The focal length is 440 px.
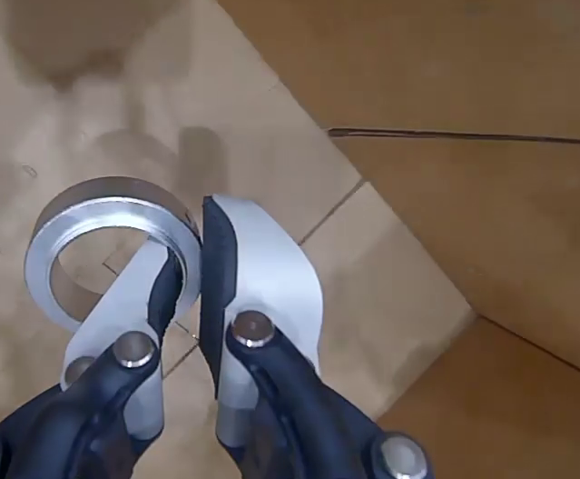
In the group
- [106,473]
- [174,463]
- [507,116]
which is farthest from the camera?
[174,463]

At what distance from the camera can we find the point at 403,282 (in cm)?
24.8

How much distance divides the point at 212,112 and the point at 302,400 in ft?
0.446

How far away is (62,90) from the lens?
156 mm

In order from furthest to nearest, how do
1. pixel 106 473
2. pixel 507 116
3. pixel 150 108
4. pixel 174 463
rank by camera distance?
pixel 174 463
pixel 150 108
pixel 507 116
pixel 106 473

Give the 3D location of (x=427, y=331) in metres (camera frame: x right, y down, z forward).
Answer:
(0.075, 0.051, 0.263)

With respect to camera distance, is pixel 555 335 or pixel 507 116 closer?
pixel 507 116

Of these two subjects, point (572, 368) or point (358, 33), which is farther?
point (572, 368)

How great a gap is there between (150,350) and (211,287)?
0.080 ft

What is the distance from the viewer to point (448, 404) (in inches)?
9.43

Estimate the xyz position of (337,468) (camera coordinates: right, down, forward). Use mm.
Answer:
(7, 33, 69)

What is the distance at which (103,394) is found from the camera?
0.077 metres

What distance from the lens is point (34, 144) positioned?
15.8 cm

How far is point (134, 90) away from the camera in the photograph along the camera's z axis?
16.7 cm

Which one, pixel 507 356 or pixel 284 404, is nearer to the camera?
pixel 284 404

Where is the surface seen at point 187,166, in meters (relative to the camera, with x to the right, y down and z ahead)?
(-0.043, -0.030, 0.186)

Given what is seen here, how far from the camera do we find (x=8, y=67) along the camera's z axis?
14.6 cm

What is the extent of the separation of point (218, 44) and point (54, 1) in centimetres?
6.6

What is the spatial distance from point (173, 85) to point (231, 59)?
0.027 m

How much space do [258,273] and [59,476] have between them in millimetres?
52

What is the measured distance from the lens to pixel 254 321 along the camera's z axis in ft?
0.295

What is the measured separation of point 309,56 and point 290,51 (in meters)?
0.011

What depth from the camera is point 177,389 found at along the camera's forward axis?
0.216 meters
